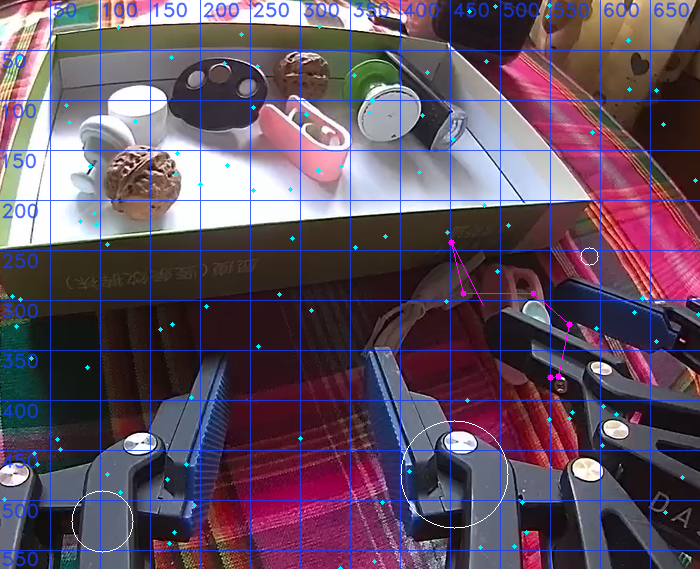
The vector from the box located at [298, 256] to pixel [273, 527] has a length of 0.082 m.
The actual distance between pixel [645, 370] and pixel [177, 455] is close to 0.217 m.
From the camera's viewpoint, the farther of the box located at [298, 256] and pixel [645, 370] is pixel [645, 370].
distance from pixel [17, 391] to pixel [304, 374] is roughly 0.093 m
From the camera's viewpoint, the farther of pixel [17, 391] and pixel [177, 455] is pixel [17, 391].
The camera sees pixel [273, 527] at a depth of 0.106 m.
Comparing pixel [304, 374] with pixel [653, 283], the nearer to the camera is pixel [304, 374].
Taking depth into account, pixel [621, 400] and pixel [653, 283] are 0.184 m apart.
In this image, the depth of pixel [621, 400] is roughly 0.096 m.
